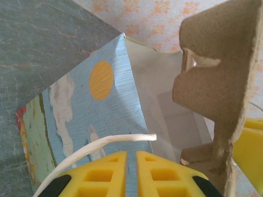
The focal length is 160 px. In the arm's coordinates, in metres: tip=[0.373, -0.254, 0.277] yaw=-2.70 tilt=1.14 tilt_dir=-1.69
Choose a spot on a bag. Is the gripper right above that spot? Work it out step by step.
Bag: at (102, 115)
Going straight down, the gripper lands at: (9, 167)
Offset right in the image ≈ 0.003 m
Offset up in the image ≈ 0.035 m
Image right, in the arm's axes = (cos(yaw), sin(yaw)) = (cos(-2.70), sin(-2.70)) = (-0.904, -0.427)
Image up, in the arm's axes = (-sin(yaw), cos(yaw)) = (0.427, -0.904)
Move = offset right * image right + offset up * image up = 0.003 * (-0.904, -0.427) + 0.035 * (0.427, -0.904) = (0.012, -0.033) m
Goal = tip + move = (0.373, -0.254) + (0.012, -0.033) = (0.385, -0.287) m
Distance to move = sqrt(0.012^2 + (-0.033)^2) = 0.035 m
Lined up (within 0.02 m)? 0.035 >= 0.02, so no
